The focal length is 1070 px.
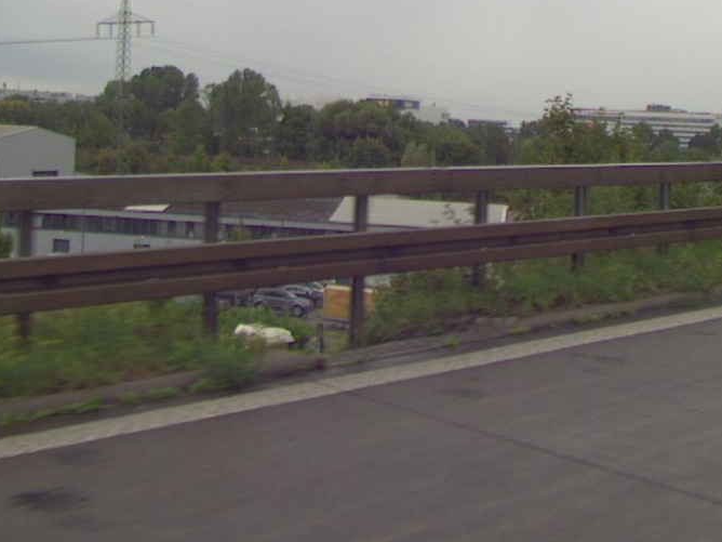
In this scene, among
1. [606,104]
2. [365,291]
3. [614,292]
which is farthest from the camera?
[606,104]

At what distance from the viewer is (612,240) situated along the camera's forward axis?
9.53 meters

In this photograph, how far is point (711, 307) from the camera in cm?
906

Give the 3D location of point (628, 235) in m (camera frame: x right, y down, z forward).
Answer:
(2.42, -0.32, 9.68)

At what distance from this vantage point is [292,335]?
164 ft

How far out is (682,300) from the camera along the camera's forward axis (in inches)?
368

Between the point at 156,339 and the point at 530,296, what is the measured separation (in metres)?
51.5

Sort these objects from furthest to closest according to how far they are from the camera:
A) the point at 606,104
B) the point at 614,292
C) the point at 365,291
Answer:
the point at 606,104 → the point at 614,292 → the point at 365,291

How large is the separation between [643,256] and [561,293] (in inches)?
57.9

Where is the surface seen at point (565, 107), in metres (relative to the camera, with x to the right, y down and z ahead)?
(4.79, -3.68, 24.78)

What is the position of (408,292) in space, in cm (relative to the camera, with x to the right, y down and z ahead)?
(40, 16, 898)

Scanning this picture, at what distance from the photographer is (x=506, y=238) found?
8721 millimetres

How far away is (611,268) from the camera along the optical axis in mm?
9565

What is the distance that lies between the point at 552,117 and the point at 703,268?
15.2 metres

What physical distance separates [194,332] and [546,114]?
27.0 m

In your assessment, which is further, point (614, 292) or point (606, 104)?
point (606, 104)

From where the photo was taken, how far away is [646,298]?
30.1 feet

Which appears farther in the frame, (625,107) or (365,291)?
(625,107)

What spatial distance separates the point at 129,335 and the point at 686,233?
4896 centimetres

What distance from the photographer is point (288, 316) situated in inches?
2286

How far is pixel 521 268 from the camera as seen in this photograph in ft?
30.9

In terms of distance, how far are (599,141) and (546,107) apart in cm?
149
